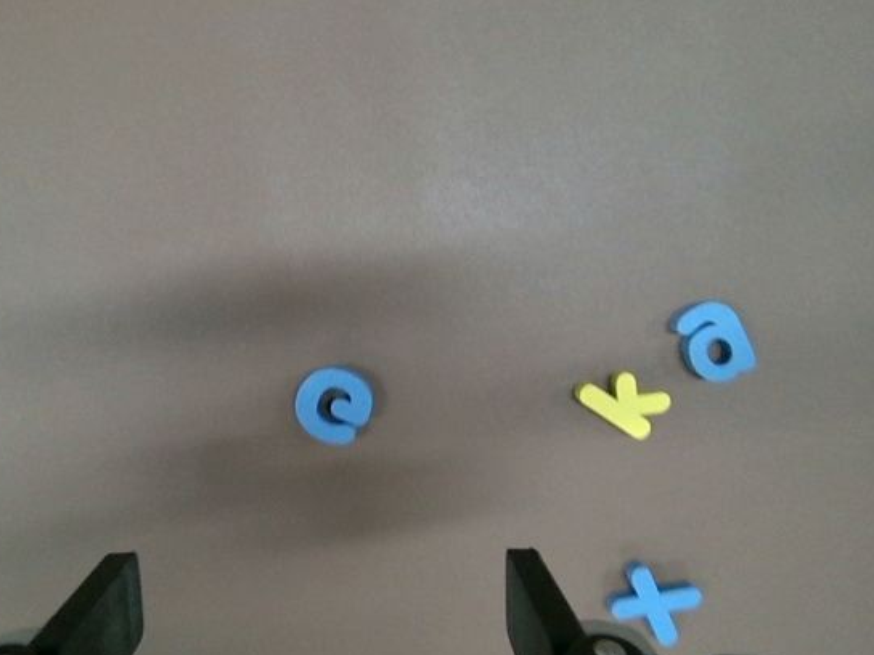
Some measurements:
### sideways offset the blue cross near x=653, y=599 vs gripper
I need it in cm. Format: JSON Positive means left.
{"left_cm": -14}

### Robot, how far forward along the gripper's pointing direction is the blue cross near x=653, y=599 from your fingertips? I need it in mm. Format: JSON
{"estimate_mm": 92}

